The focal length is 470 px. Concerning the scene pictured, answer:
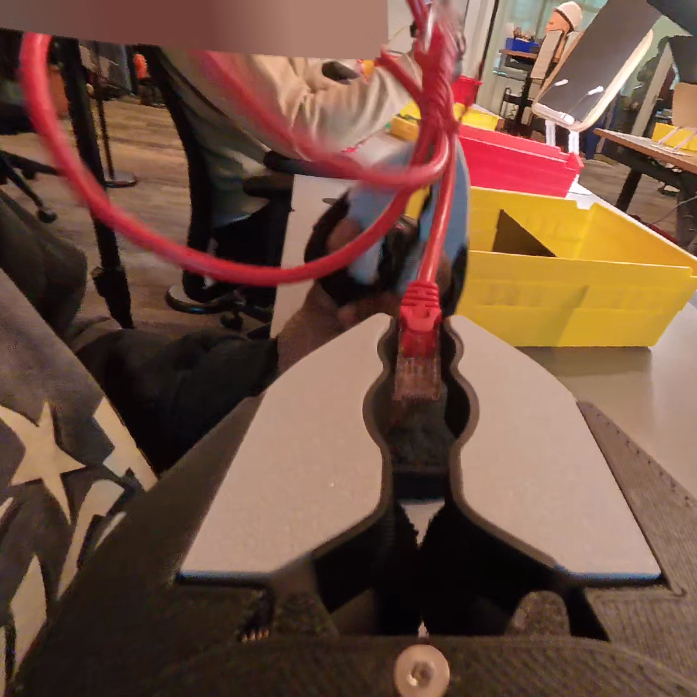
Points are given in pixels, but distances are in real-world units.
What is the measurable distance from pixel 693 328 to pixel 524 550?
0.641m

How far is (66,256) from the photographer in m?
0.346

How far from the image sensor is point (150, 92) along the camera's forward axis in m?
4.488

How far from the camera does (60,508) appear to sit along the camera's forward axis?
0.697ft

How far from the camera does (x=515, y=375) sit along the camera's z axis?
9.7 centimetres

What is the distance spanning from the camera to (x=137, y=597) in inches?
2.58

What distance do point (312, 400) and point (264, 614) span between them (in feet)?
0.134

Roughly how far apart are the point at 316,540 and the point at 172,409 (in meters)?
0.269

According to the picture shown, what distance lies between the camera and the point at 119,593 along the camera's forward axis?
6.6 cm

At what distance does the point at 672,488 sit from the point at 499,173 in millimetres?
955

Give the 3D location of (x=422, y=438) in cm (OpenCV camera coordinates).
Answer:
(5.3, 6.0, 31.4)

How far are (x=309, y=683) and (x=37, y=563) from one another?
185mm

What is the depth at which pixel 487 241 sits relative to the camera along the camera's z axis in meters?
0.590

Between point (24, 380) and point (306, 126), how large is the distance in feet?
2.241

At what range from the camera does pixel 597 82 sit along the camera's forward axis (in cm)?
101.0

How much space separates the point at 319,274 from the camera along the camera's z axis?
160 millimetres

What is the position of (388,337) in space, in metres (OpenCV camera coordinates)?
(0.011, -0.003, 0.115)

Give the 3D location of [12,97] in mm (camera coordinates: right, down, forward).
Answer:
(-1334, -1033, 2192)
